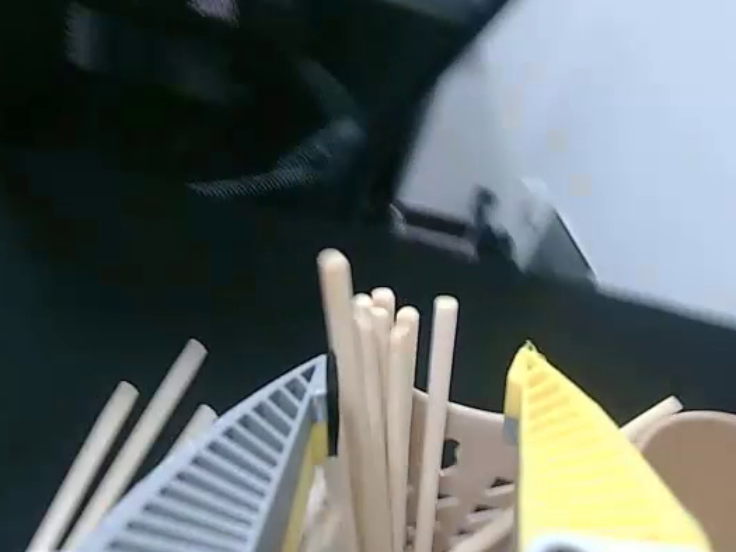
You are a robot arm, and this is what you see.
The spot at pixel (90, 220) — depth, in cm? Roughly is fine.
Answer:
44 centimetres
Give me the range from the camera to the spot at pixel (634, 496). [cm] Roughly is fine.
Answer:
9 centimetres
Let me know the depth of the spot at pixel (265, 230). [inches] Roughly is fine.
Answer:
19 inches
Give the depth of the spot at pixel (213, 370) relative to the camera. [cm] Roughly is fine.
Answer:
37 centimetres
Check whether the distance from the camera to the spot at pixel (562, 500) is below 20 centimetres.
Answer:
yep
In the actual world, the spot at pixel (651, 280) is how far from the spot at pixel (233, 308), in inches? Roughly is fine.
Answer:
30 inches
